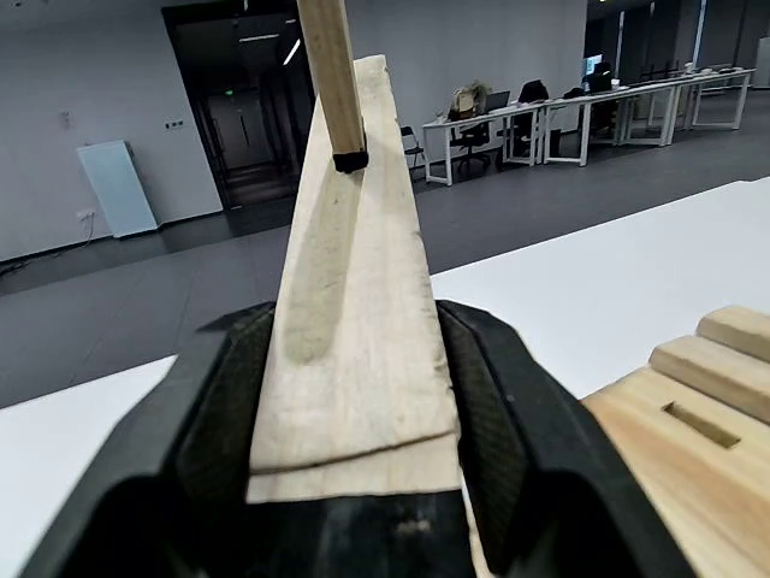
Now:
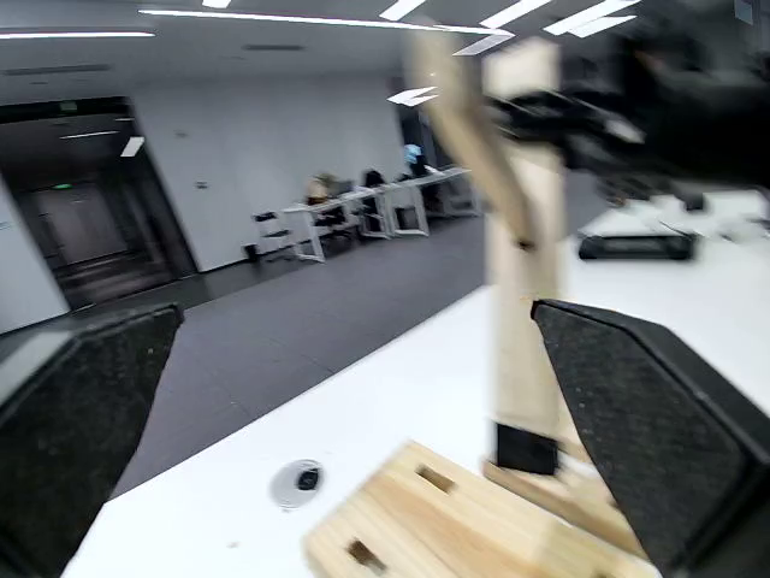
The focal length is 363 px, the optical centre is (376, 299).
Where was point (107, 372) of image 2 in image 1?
on the gripper
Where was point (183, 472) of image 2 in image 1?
hidden
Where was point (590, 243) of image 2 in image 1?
out of view
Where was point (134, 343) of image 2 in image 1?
on the gripper
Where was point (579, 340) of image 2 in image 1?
on the gripper
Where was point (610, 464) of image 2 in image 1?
on the gripper
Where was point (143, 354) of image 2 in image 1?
on the gripper
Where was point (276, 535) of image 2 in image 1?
hidden
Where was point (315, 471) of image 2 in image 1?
hidden
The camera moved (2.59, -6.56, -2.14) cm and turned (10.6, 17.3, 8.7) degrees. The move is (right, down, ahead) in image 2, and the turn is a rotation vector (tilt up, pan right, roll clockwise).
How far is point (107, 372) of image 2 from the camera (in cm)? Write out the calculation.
Match in image 1: it moves with the camera, so can't triangulate
Depth ~ 7.2 cm
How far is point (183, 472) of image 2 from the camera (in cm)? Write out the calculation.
Match in image 1: hidden, so can't triangulate
Depth ~ 40.7 cm
